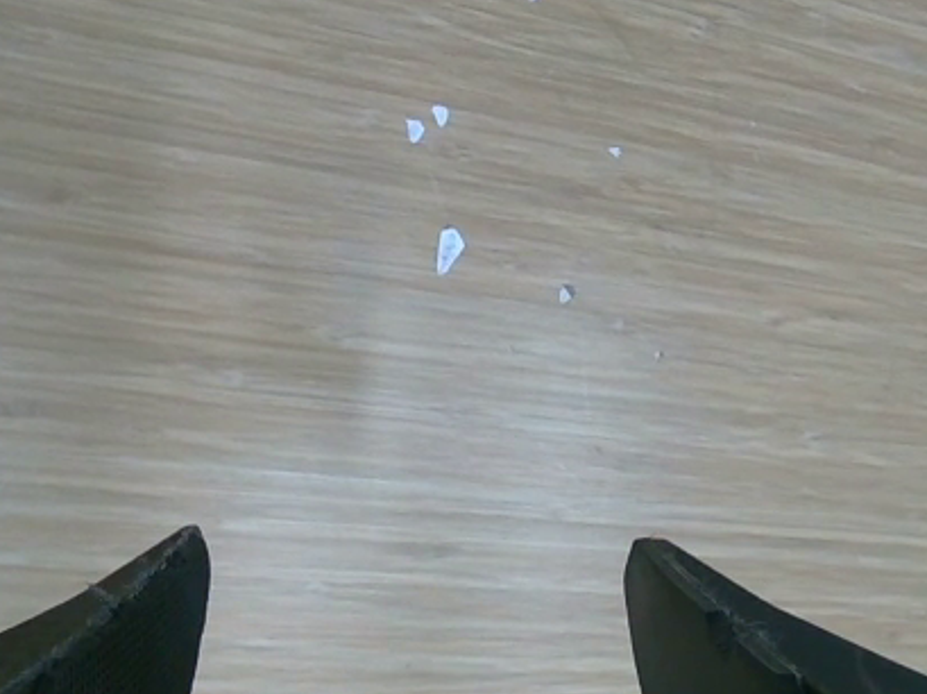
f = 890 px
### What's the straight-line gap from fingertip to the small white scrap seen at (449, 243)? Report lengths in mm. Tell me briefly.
The distance from the fingertips to the small white scrap seen at (449, 243) is 184 millimeters.

